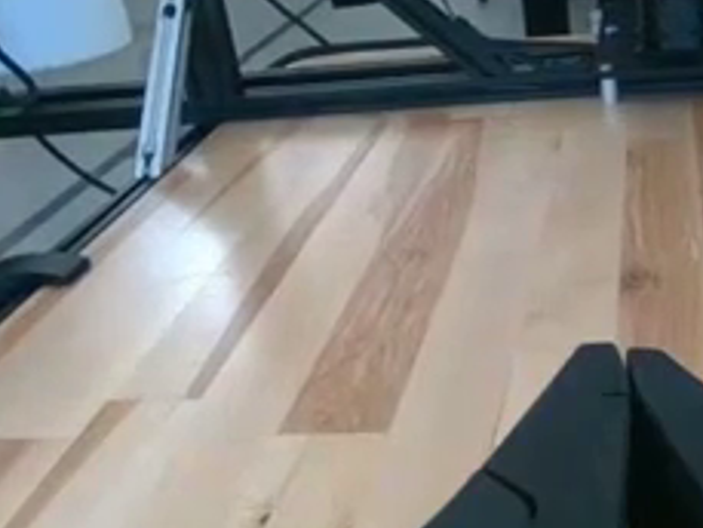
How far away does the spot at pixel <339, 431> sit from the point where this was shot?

Around 40.1 cm

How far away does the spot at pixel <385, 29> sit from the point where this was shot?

Around 87.3 cm

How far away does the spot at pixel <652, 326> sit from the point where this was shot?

Around 42.0 cm

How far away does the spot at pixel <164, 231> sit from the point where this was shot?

Around 61.9 cm

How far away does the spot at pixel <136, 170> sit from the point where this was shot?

Around 71.9 cm

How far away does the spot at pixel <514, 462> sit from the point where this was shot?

Around 7.4 cm

